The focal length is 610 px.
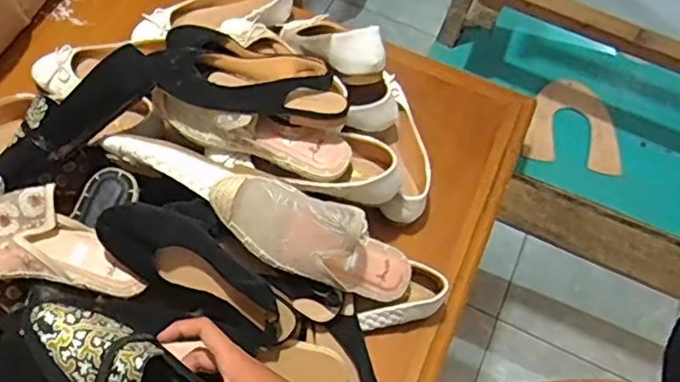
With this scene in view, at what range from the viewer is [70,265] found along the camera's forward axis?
61.7 centimetres

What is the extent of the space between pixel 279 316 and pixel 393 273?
0.153 meters

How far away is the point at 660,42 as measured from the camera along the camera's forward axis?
922 mm

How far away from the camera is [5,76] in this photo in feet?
2.873

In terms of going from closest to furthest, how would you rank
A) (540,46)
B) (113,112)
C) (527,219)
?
(113,112)
(540,46)
(527,219)

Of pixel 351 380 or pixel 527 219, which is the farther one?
pixel 527 219

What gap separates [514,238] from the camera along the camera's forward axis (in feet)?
5.217

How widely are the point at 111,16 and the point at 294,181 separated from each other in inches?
17.57

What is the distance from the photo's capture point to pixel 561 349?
152.1 centimetres

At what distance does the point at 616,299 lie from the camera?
63.49 inches

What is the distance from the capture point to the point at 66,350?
1.590 ft

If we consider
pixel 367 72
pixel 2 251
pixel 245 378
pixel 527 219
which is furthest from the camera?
pixel 527 219

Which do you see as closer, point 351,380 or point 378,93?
point 351,380

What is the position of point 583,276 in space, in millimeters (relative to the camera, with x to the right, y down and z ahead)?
(576, 210, 1598)

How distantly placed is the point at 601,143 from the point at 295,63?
1.967 ft

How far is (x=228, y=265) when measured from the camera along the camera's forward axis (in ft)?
2.064

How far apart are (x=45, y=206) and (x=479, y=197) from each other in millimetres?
554

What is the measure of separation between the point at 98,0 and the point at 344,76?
1.418ft

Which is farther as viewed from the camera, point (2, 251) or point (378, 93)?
point (378, 93)

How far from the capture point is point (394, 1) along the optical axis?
2.046 m

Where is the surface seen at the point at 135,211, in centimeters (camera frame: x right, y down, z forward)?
(-21.2, 2.1, 60.7)

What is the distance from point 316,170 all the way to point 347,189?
0.133ft

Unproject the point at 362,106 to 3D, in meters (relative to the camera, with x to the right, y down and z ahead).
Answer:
(0.023, -0.108, 0.807)
